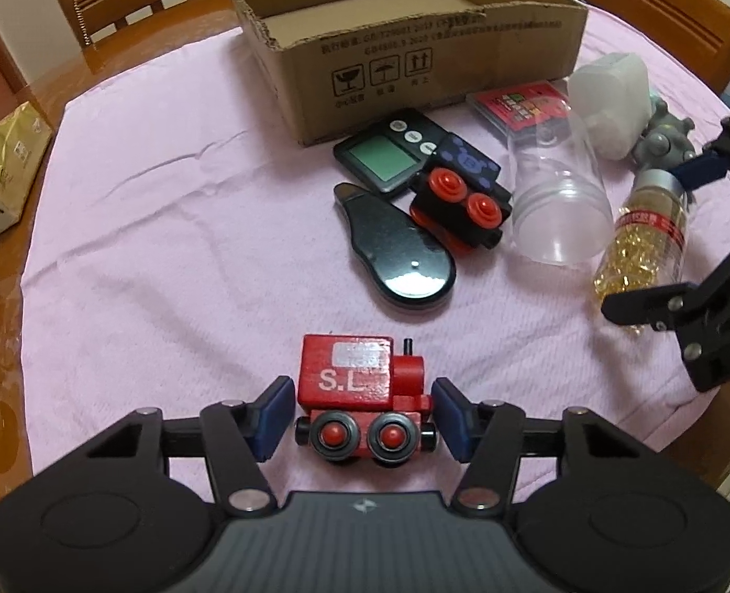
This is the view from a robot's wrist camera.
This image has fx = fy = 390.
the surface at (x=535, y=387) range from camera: 16 cm
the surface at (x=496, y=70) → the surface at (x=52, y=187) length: 37 cm
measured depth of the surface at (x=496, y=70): 24 cm
